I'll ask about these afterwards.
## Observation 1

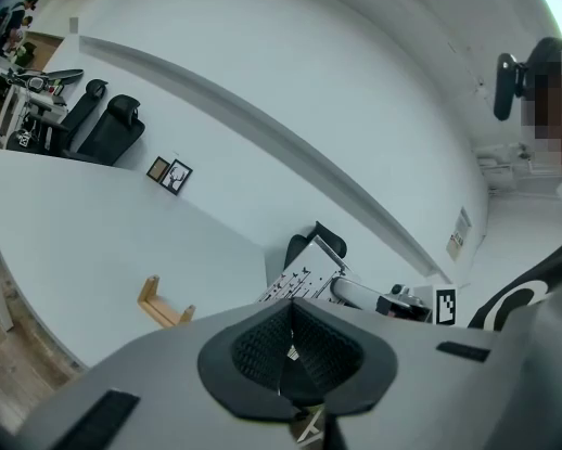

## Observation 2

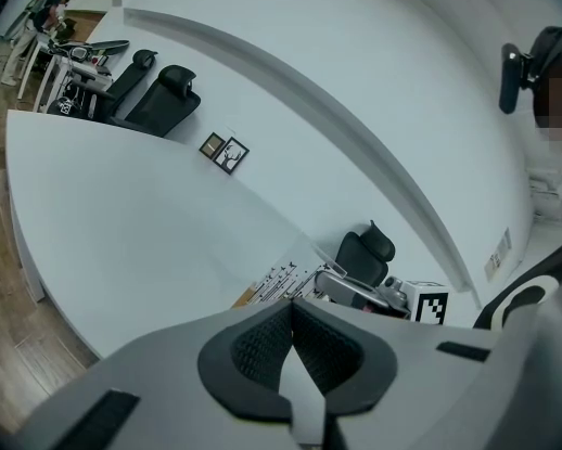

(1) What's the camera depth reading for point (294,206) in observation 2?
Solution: Roughly 1.050 metres.
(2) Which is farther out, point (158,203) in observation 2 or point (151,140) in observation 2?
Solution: My answer is point (151,140) in observation 2.
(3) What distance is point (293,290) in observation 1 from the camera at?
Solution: About 0.190 metres.
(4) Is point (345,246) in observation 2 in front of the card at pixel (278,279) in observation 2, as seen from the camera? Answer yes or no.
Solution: no
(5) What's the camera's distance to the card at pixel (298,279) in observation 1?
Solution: Close to 0.194 metres.
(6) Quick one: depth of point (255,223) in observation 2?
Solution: About 0.668 metres from the camera.
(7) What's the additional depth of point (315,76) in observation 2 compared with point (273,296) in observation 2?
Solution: I'd say 0.466 metres.
